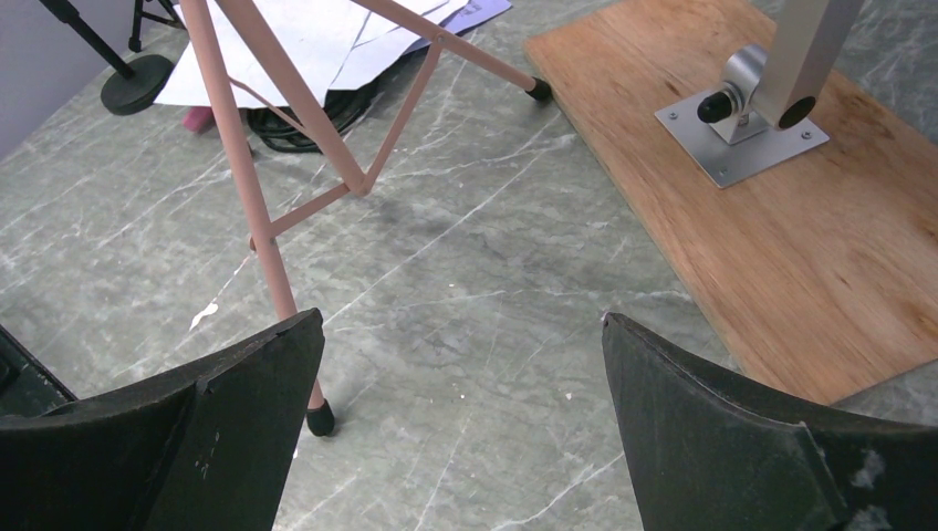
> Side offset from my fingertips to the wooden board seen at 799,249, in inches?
right by 9in
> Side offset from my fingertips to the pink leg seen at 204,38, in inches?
left by 6in
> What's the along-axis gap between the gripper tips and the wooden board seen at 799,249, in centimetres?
15cm
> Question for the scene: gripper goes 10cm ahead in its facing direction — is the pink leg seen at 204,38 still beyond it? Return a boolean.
true
